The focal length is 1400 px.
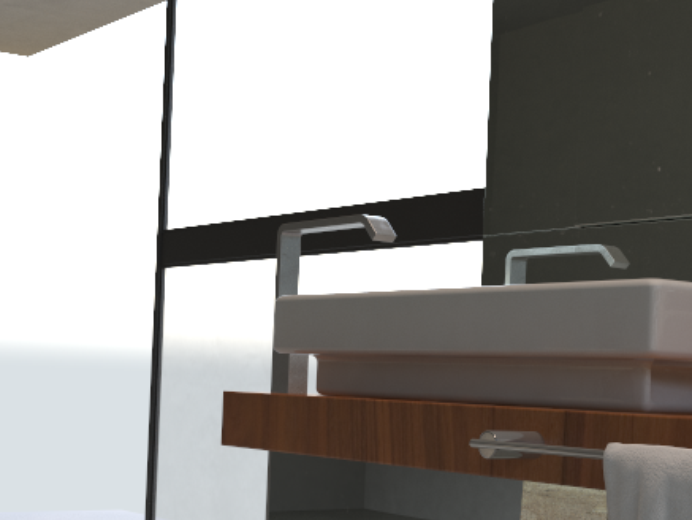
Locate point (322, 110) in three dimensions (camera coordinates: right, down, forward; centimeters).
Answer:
(-9, -58, 554)

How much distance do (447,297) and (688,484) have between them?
58cm

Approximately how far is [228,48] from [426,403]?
172 inches

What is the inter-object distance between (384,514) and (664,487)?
2.03 feet

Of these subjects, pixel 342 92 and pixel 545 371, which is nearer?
pixel 545 371

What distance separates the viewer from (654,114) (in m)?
2.08

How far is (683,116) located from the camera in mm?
2037

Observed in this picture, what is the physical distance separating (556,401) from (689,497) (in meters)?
0.43

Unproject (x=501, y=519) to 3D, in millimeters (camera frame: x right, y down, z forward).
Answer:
(187, 312, 1684)

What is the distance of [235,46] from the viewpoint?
5.92m

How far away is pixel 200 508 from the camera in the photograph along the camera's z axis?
566 cm

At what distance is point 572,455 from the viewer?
1.43 meters

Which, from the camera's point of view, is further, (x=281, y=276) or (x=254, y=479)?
(x=254, y=479)

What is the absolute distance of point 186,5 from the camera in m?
6.17

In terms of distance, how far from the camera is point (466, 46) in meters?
5.03

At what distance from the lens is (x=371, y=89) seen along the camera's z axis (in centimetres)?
530

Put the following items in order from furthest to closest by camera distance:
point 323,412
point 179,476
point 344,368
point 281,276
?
point 179,476 > point 281,276 > point 344,368 > point 323,412

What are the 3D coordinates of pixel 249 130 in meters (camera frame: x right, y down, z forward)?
(-0.40, -0.52, 5.79)

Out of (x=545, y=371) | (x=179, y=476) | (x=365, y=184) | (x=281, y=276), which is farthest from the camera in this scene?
(x=179, y=476)

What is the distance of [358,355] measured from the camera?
2.02 m

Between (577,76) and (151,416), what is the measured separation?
1.58m

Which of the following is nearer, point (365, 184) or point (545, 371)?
point (545, 371)

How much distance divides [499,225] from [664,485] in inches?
42.1
